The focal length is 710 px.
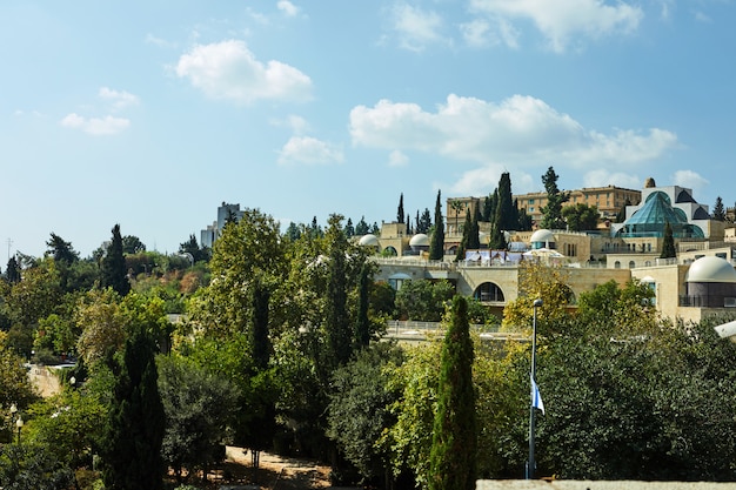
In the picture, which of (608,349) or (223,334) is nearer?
(608,349)

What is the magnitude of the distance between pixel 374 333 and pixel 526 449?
1040cm

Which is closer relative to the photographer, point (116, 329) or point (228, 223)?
point (228, 223)

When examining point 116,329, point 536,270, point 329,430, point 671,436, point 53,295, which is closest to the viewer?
point 671,436

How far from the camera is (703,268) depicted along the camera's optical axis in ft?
129

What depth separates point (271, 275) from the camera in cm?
3038

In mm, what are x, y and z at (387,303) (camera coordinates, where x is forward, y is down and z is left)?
(48531, 4028, -1329)

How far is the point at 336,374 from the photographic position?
23328mm

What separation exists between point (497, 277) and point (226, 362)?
3231cm

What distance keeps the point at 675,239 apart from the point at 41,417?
2672 inches

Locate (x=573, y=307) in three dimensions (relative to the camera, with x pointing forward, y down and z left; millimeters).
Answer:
(45188, 3976, -13090)

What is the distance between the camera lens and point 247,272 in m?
30.8

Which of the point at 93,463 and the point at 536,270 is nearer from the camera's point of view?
the point at 93,463

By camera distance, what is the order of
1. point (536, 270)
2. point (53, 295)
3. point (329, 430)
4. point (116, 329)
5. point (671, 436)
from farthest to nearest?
point (53, 295) > point (116, 329) > point (536, 270) > point (329, 430) > point (671, 436)

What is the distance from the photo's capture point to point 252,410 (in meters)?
24.4

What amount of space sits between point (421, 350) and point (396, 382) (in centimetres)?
135

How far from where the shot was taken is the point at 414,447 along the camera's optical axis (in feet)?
61.3

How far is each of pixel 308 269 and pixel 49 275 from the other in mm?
38380

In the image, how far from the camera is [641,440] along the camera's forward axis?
16.3m

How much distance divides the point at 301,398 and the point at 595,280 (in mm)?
31837

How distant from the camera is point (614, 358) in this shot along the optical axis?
18.7 meters

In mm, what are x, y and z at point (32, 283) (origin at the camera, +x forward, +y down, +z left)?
(55406, 3035, 26260)

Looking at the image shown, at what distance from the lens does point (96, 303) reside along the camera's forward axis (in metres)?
41.0
